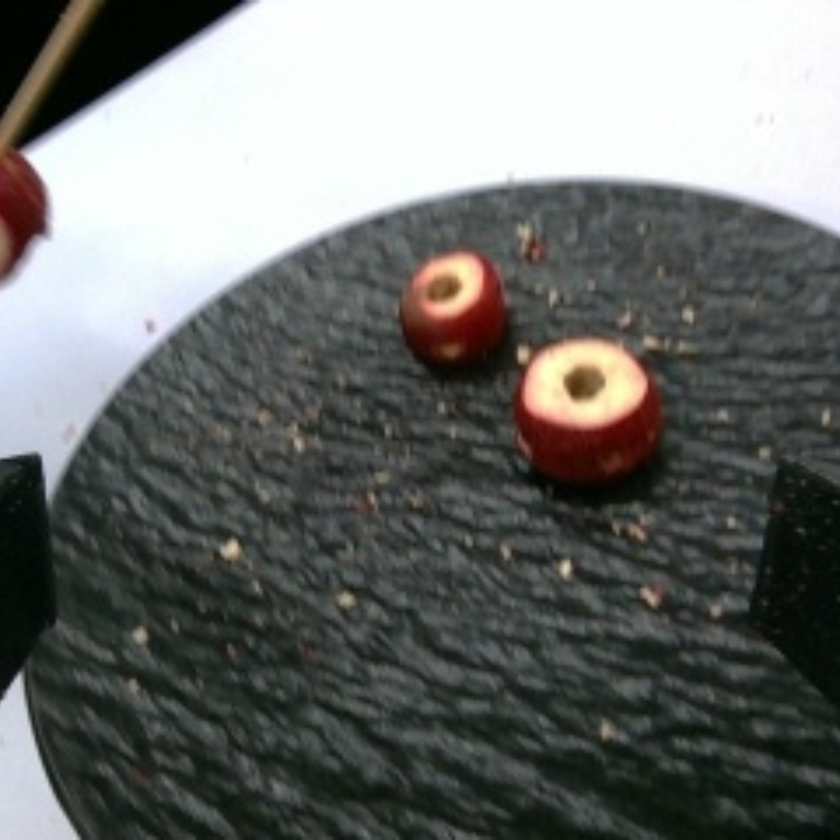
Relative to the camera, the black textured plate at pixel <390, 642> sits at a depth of 15.6 cm.
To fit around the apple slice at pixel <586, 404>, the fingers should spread 2.9 cm.
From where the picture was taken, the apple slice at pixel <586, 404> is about 15.8 cm away.
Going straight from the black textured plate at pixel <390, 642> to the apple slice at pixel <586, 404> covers 6.4 cm.
